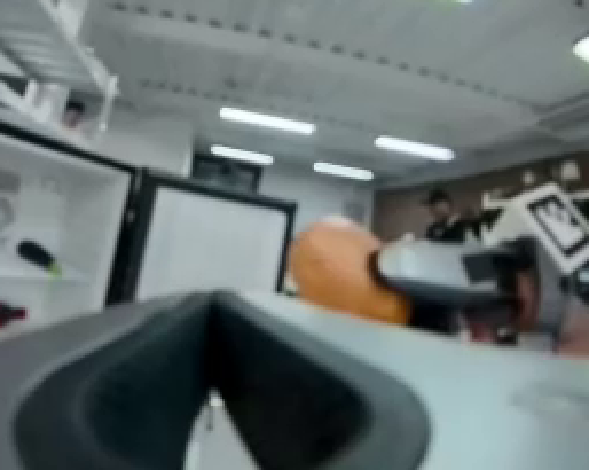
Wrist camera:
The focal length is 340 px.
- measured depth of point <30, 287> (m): 0.68
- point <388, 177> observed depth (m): 6.47
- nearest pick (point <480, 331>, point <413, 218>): point <480, 331>
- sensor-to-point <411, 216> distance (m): 6.15
